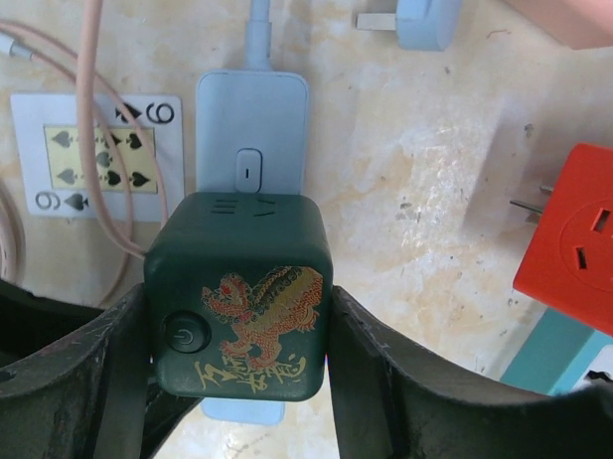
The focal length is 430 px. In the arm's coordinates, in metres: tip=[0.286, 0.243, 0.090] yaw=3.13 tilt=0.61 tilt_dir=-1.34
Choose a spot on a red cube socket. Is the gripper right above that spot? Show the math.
Red cube socket: at (597, 264)
Going straight down, the gripper lands at: (243, 292)
Gap right in the image ≈ 0.119 m
Gap up in the image ≈ 0.012 m
Image right, in the arm's axes = (cos(yaw), sin(yaw)) = (cos(3.13), sin(3.13)) = (-1.000, 0.012)
Image up, in the arm's axes = (-sin(yaw), cos(yaw)) = (-0.012, -1.000)
Move = gap right × image right + gap up × image up = 0.119 × (-1.000, 0.012) + 0.012 × (-0.012, -1.000) = (-0.119, -0.011) m
Target = tip + move = (0.286, 0.243) + (-0.119, -0.011) = (0.167, 0.232) m
Distance to move = √((-0.119)² + (-0.011)²) = 0.120 m
Lined up (within 0.02 m)? 0.120 ≥ 0.02, so no
